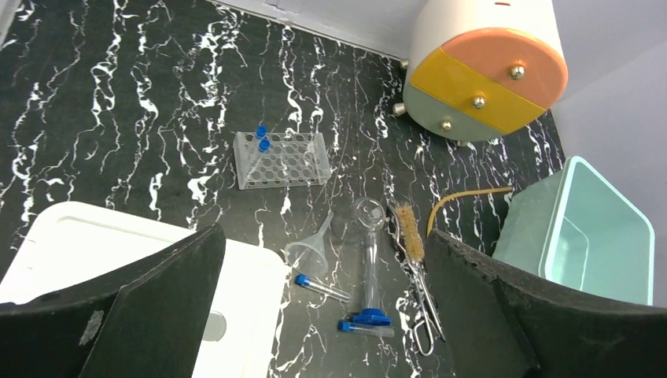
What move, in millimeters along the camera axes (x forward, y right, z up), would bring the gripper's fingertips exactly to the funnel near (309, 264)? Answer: (338, -23, -85)
